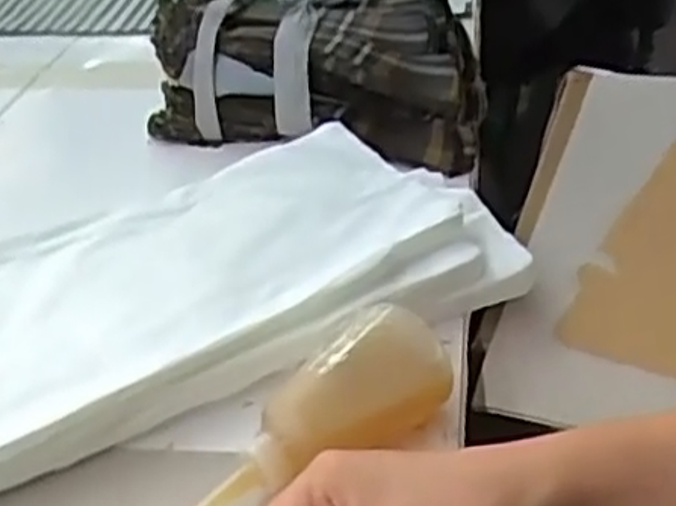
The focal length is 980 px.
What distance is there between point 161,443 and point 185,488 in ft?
0.110

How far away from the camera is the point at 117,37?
1.090 meters

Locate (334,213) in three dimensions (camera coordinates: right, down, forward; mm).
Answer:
(-2, -26, 649)

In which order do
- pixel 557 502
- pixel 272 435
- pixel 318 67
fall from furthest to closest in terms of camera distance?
pixel 318 67 → pixel 272 435 → pixel 557 502

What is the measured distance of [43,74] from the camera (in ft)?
3.428

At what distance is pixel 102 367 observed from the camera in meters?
0.586

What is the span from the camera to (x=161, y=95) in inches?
32.53

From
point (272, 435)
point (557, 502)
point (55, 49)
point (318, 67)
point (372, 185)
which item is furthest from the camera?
point (55, 49)

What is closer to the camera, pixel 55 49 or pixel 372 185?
pixel 372 185

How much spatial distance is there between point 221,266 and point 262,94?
9.44 inches

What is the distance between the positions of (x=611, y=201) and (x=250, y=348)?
0.437 meters

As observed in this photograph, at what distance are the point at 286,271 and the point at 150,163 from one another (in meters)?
0.306

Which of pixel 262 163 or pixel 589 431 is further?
pixel 262 163

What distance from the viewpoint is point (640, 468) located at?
42.3 centimetres

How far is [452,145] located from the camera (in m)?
0.775

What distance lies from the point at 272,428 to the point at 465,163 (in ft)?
1.130

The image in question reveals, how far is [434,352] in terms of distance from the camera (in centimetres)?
53.9

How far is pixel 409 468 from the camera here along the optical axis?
421 mm

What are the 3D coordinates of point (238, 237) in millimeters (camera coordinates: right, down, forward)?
(-64, -10, 624)

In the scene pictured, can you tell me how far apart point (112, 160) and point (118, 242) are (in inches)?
10.93

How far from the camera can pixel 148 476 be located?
21.05 inches

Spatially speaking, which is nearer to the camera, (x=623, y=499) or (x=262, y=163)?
(x=623, y=499)

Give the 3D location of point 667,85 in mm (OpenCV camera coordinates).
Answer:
(319, -162, 951)
